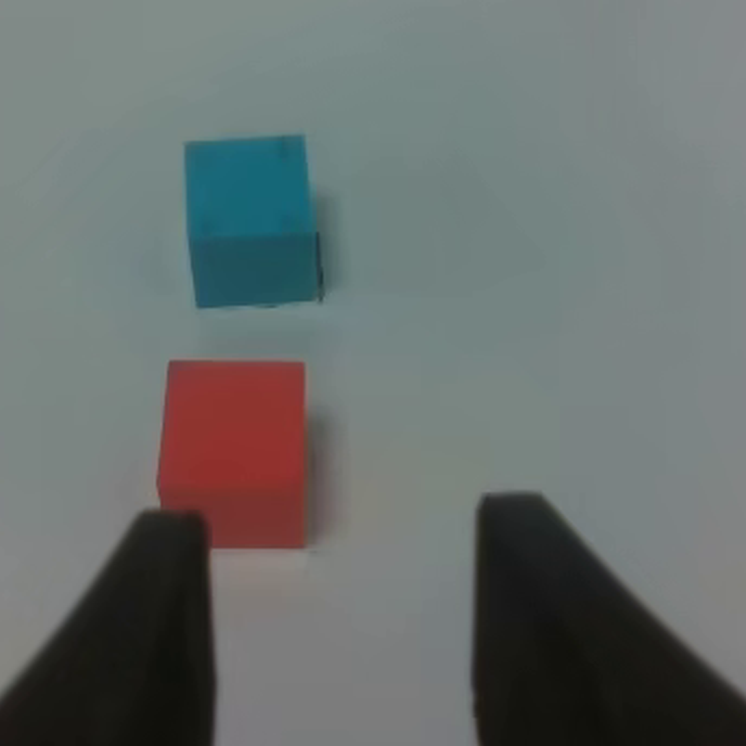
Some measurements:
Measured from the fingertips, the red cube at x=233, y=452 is 0.249 m away.
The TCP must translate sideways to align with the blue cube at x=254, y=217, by 0.011 m left.
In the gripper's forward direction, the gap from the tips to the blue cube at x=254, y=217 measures 0.288 m.
